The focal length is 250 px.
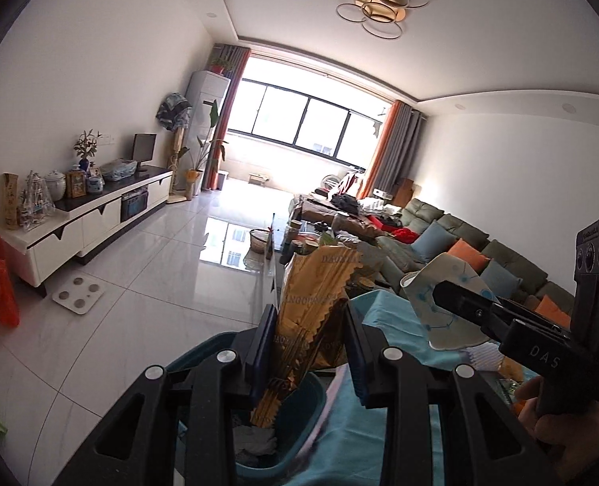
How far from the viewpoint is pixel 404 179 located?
3613 millimetres

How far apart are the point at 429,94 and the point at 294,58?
2029mm

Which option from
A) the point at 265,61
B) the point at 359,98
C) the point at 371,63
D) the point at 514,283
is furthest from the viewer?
the point at 359,98

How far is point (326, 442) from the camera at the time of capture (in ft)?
0.640

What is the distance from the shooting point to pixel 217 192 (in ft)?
12.359

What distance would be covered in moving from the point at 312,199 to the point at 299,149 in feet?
7.556

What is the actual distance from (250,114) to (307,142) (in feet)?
4.454

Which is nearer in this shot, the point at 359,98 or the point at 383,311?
the point at 383,311

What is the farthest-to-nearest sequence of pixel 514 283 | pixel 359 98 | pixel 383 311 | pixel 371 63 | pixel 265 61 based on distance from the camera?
pixel 359 98 → pixel 265 61 → pixel 371 63 → pixel 514 283 → pixel 383 311

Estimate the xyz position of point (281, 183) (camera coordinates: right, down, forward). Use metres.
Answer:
(-0.379, -1.272, 5.102)

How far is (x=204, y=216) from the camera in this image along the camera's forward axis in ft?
8.871

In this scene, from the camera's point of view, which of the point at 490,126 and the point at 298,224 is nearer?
the point at 298,224

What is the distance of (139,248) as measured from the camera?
1633mm

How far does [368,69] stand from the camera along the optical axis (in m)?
2.664

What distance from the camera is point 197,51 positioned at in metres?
2.360

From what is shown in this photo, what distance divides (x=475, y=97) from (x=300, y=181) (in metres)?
3.798

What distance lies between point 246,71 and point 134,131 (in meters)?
2.950

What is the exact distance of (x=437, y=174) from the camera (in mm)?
2994

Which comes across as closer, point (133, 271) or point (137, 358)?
point (137, 358)

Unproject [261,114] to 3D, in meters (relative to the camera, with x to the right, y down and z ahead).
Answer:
(-0.804, -2.677, 4.599)

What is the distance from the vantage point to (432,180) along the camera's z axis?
3.095 m

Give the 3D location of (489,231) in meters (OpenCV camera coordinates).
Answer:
(1.924, -0.125, 1.944)

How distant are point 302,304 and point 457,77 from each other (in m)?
3.001
